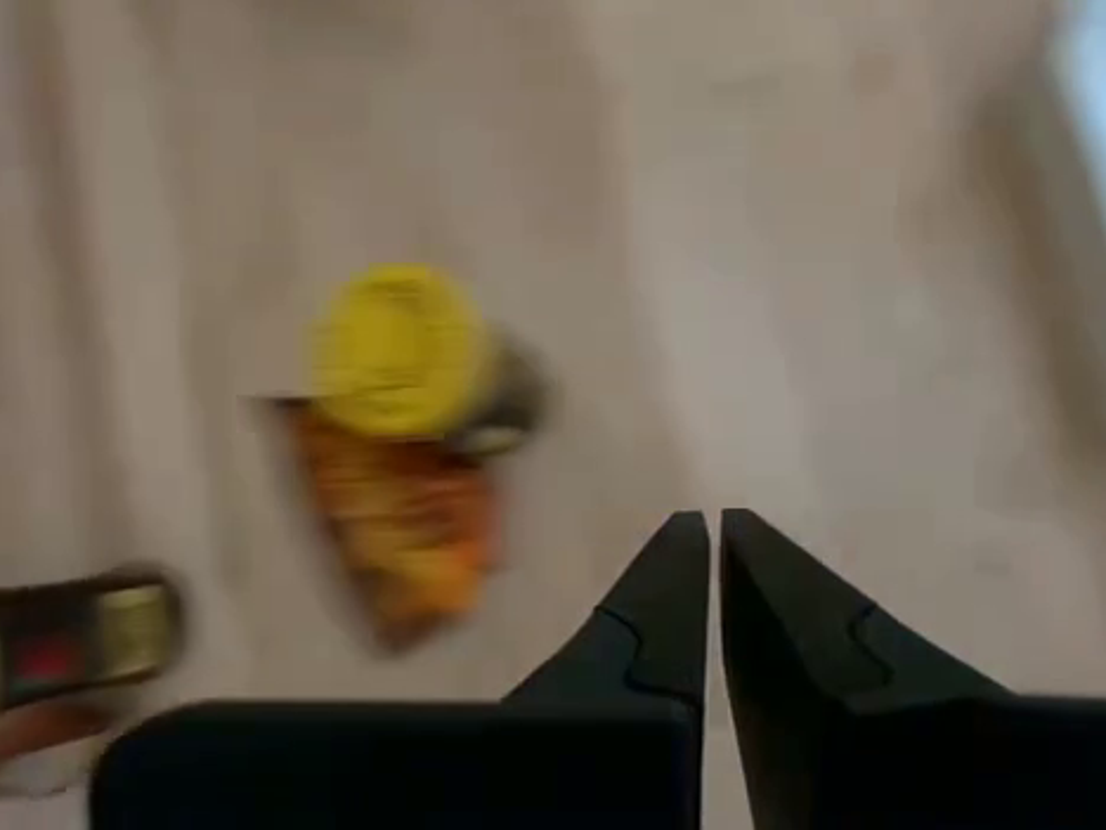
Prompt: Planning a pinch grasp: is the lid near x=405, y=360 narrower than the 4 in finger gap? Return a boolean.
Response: true

